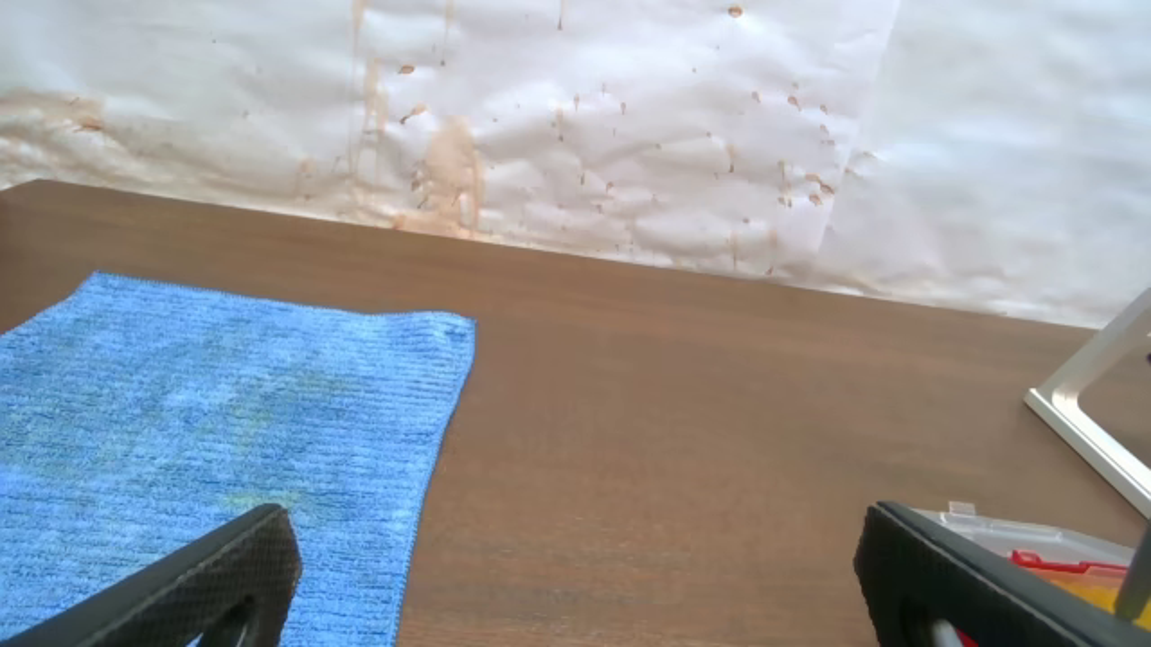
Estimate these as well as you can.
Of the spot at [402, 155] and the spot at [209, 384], the spot at [402, 155] is higher.
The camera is 0.249 m above the table.
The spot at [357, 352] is 0.000 m above the table.
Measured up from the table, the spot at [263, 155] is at 0.055 m.
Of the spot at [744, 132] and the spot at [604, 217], the spot at [744, 132] is higher.
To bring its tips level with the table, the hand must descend 0.169 m.
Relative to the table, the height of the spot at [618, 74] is 0.178 m.
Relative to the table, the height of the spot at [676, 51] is 0.204 m.
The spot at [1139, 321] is 0.099 m above the table.
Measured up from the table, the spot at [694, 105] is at 0.161 m.
